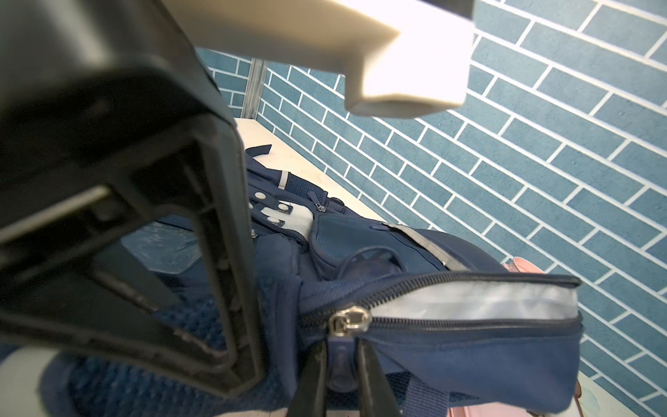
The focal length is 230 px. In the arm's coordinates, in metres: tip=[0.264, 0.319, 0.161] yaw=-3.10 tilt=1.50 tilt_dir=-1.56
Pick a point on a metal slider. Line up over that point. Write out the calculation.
Metal slider: pixel (348, 321)
Going straight down, the gripper lands at: (336, 352)
Gap right in the image: about -0.002 m
Gap up in the image: about 0.003 m
Image right, in the arm's axes = (cos(yaw), sin(yaw)) = (cos(-3.10), sin(-3.10)) = (-0.999, -0.042)
Image up, in the arm's axes = (-sin(yaw), cos(yaw)) = (0.042, -0.999)
Move = gap right * image right + gap up * image up = -0.002 * (-0.999, -0.042) + 0.003 * (0.042, -0.999) = (0.002, -0.003) m
Goal = tip + move = (0.264, 0.319) + (0.002, -0.003) = (0.266, 0.316) m
Distance to move = sqrt(0.002^2 + (-0.003)^2) = 0.004 m
Lined up already (within 0.02 m)? 0.004 < 0.02, so yes
